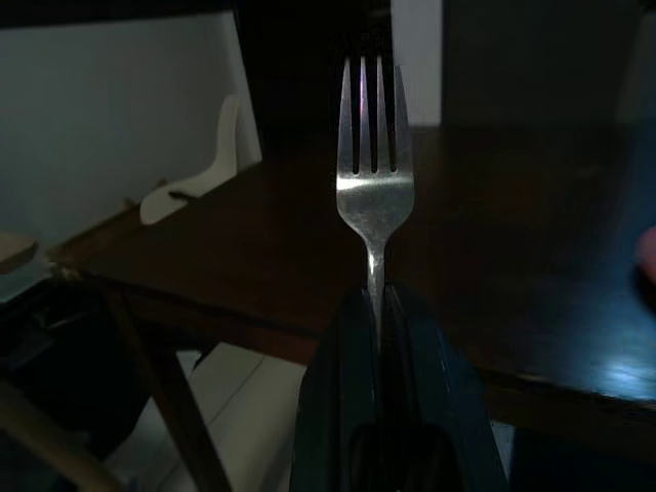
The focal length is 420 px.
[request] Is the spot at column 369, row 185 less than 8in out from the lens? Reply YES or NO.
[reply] YES
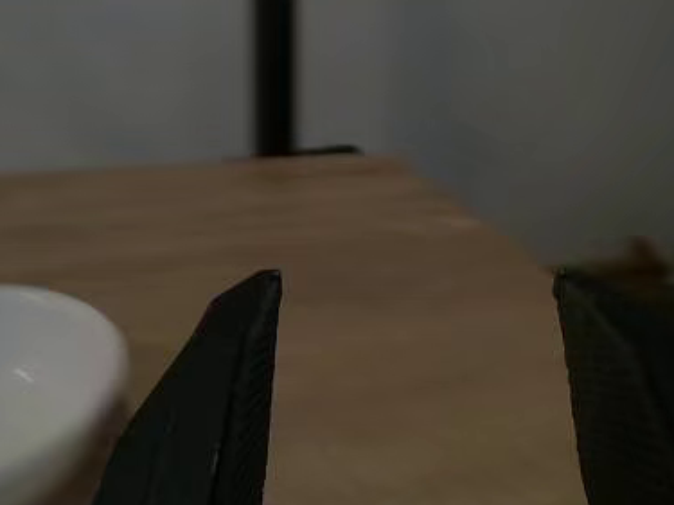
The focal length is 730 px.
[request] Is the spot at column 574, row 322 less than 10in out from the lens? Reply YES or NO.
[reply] YES
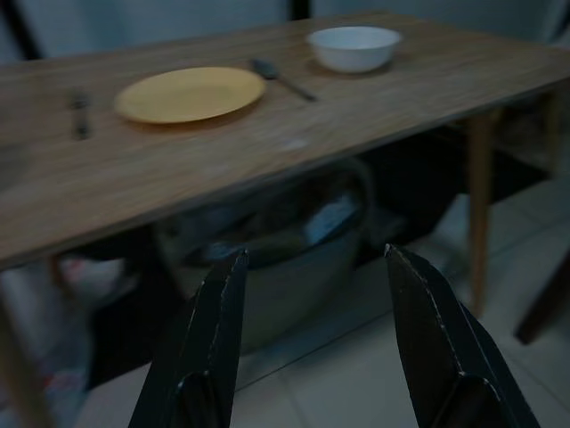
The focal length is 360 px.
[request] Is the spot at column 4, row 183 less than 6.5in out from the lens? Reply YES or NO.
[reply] NO
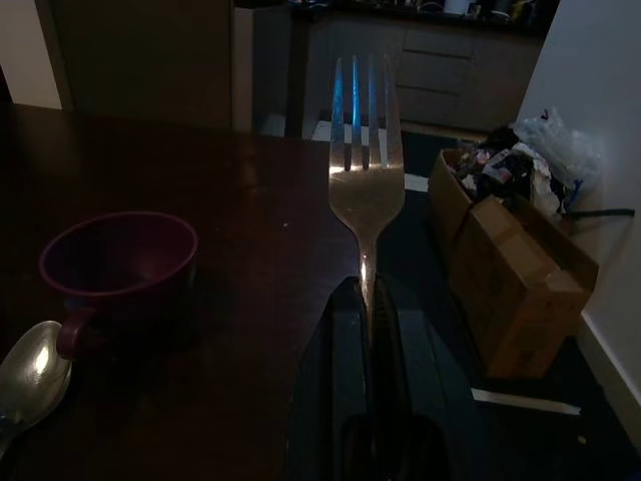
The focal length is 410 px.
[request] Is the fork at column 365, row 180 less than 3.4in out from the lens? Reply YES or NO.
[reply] NO
